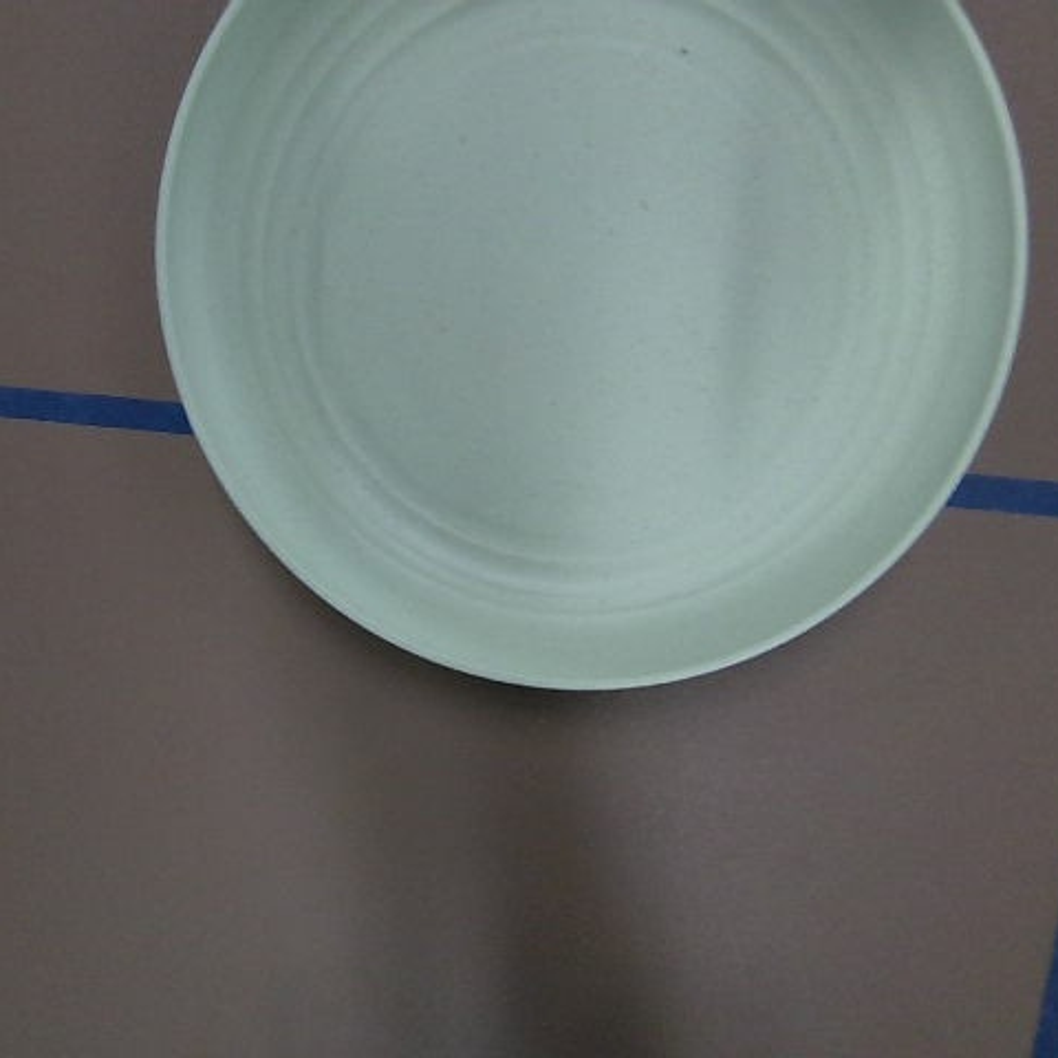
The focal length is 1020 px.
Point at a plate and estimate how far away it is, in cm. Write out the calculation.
Position in the image: (589, 318)
Endpoints: (168, 343), (1012, 343)
Apparent size = 1012 − 168 = 844 px
True size ≈ 22.8 cm
Distance from the camera = focal length × true size / apparent size = 1020 × 22.8 / 844 = 27.6 cm
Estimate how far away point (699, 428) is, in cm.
29.8
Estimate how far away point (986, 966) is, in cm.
31.9
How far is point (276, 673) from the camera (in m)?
0.333
